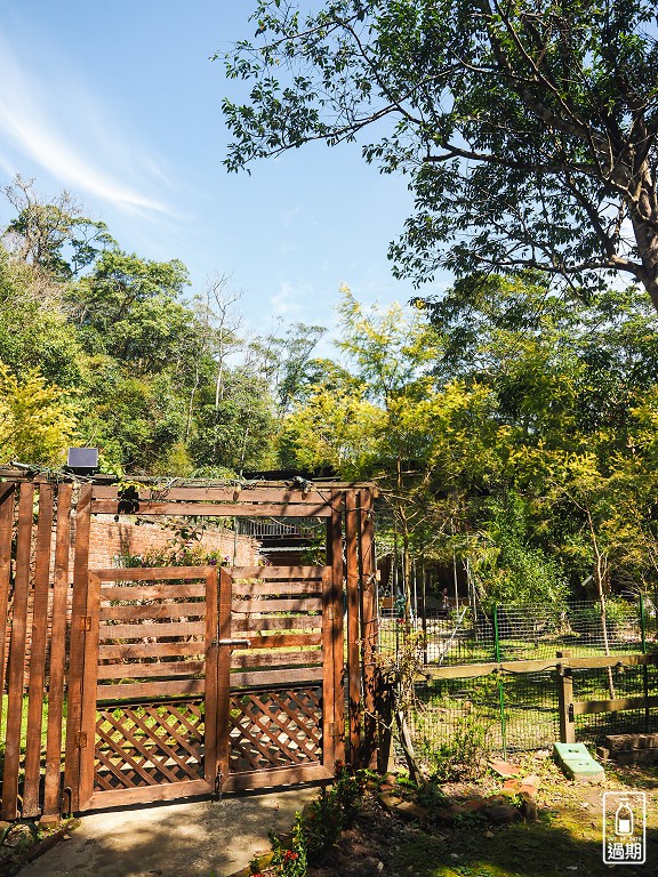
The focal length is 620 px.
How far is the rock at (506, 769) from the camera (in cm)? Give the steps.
Opposite edges: (489, 761), (518, 776)
Physical span ≈ 31.4 cm
Apparent span = √((518 − 489)² + (776 − 761)²) = 33 px
Depth = focal length × physical span / apparent span = 620 × 31.4 / 33 = 589.9 cm
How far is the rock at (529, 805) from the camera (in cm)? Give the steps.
Opposite edges: (526, 792), (529, 821)
Physical span ≈ 24.5 cm
Apparent span = √((529 − 526)² + (821 − 792)²) = 29 px
Depth = focal length × physical span / apparent span = 620 × 24.5 / 29 = 523.8 cm
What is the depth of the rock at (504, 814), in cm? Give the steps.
Opposite edges: (486, 817), (518, 810)
Physical span ≈ 27.2 cm
Apparent span = √((518 − 486)² + (817 − 810)²) = 33 px
Depth = focal length × physical span / apparent span = 620 × 27.2 / 33 = 511.0 cm
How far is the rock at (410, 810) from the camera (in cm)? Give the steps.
Opposite edges: (395, 808), (426, 813)
Physical span ≈ 25.5 cm
Apparent span = √((426 − 395)² + (813 − 808)²) = 31 px
Depth = focal length × physical span / apparent span = 620 × 25.5 / 31 = 510.0 cm
